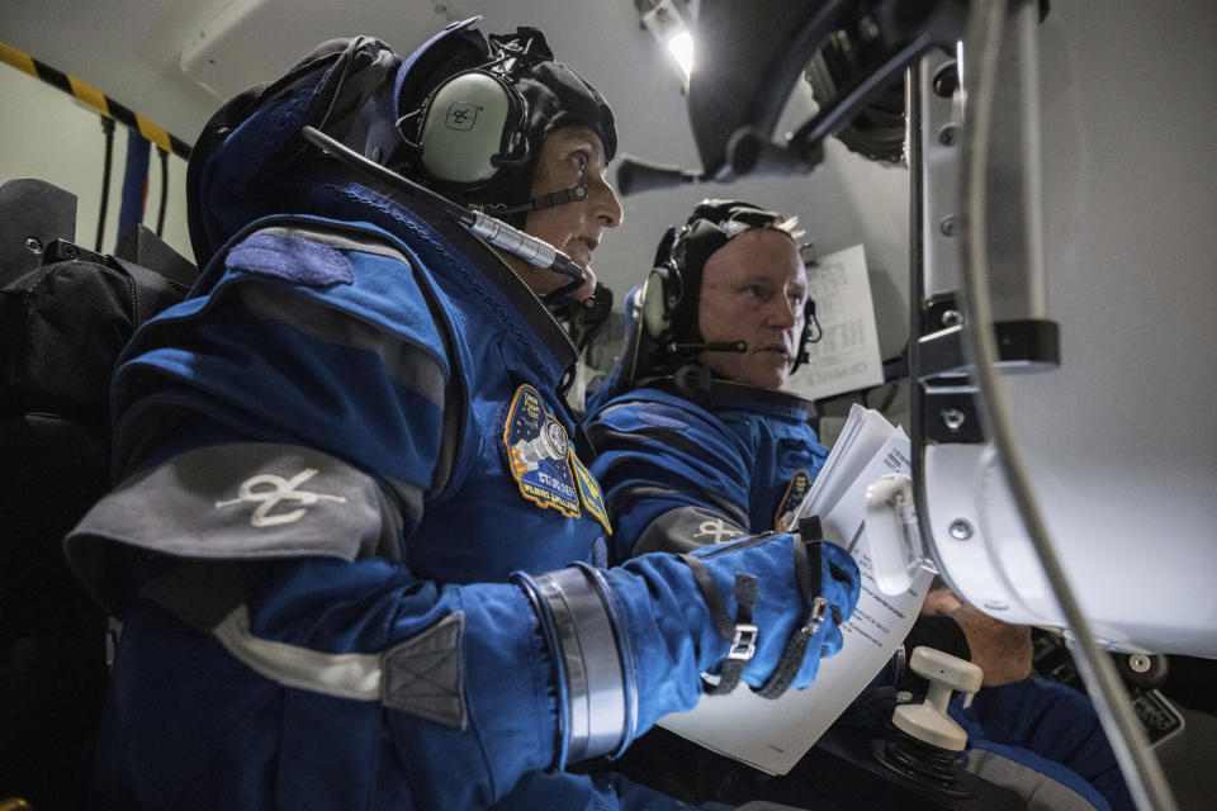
From the viewpoint of this photo, the papers in hand seen at [862, 631] is 58 centimeters away.
The range from the camera to the black strap seen at [814, 612] is 51 centimeters.
The papers in hand seen at [862, 631] lies at a distance from the black strap seen at [814, 612] of about 10 centimeters.
